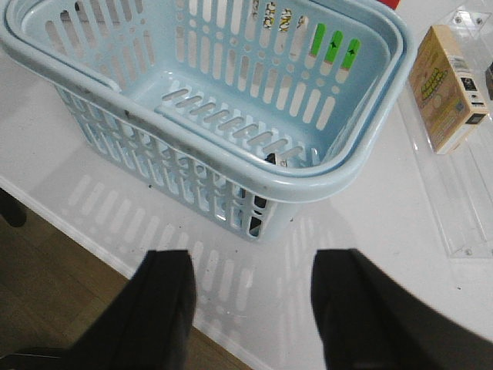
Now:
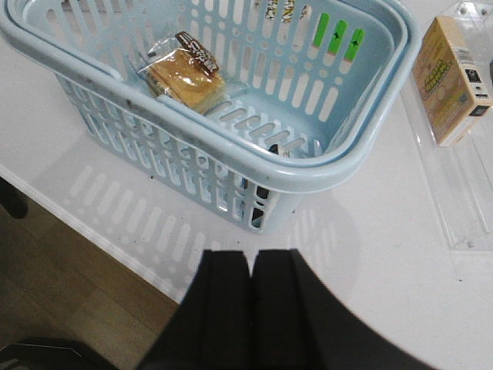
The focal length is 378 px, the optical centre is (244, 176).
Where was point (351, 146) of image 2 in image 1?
[348, 155]
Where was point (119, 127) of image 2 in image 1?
[117, 137]
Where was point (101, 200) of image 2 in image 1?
[99, 210]
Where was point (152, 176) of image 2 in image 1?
[150, 185]
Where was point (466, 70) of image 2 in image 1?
[462, 78]
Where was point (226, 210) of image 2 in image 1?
[224, 218]
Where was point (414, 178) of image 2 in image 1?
[411, 186]
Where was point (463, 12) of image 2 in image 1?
[458, 21]
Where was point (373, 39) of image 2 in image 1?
[370, 49]
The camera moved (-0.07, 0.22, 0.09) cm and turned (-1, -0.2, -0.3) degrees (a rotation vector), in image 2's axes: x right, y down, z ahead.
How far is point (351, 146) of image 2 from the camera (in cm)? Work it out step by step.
Match in image 1: (348, 155)
Lens distortion: small
With the camera's turn undone = (348, 155) rotated by (1, 0.2, 0.3) degrees = (350, 149)
Parallax in y = 149 - 146 = 3 px, too small to triangulate
Estimated depth ≈ 25.5 cm
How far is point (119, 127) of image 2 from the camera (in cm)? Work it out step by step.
Match in image 1: (117, 137)
Lens distortion: small
With the camera's turn undone = (117, 137) rotated by (1, 0.2, 0.3) degrees = (118, 130)
Parallax in y = 130 - 127 = 3 px, too small to triangulate
Estimated depth ≈ 36.4 cm
